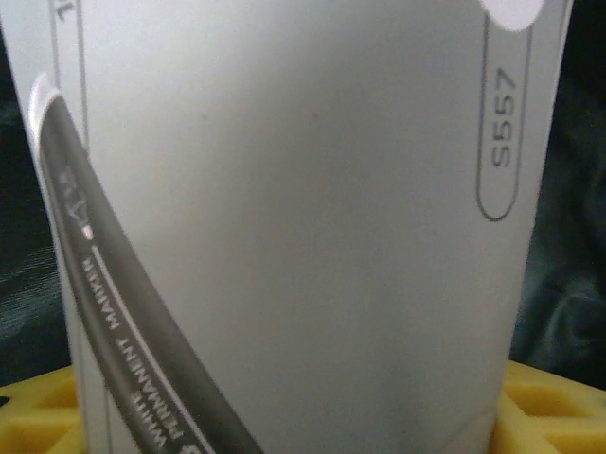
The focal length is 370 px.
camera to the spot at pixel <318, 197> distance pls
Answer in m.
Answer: 0.05
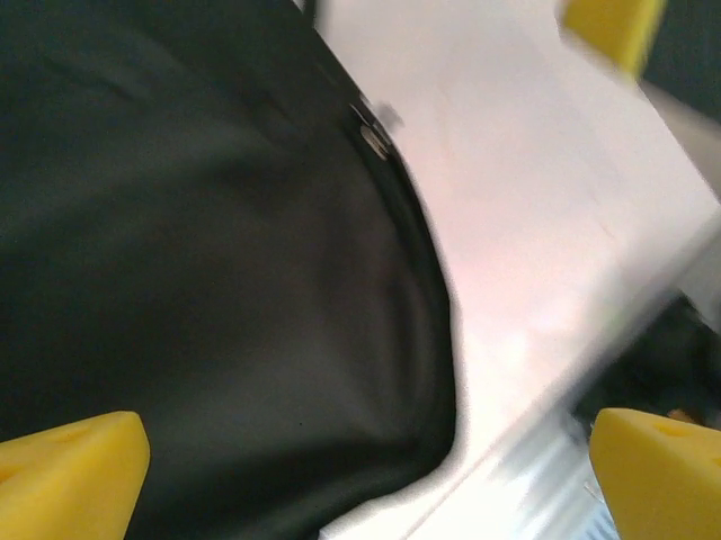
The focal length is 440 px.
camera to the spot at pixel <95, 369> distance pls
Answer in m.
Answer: 0.18
